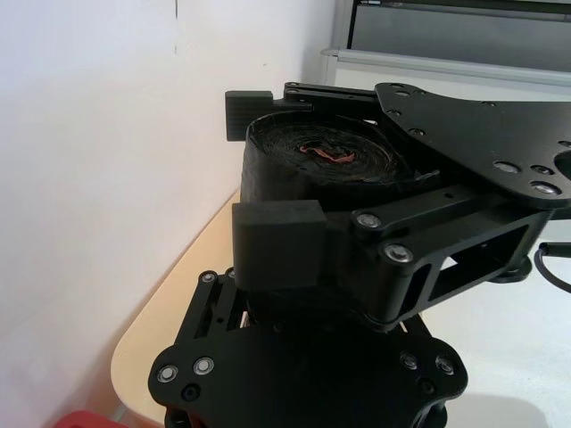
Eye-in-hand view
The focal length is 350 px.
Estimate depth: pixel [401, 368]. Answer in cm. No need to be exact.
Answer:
11 centimeters.
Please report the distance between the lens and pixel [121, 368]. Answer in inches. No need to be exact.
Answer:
10 inches.
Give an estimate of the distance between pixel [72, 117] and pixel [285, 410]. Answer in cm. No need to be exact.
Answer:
20 centimeters.
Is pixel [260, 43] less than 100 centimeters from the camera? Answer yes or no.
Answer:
Yes.
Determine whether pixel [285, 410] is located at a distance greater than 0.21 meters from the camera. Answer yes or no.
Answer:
No.
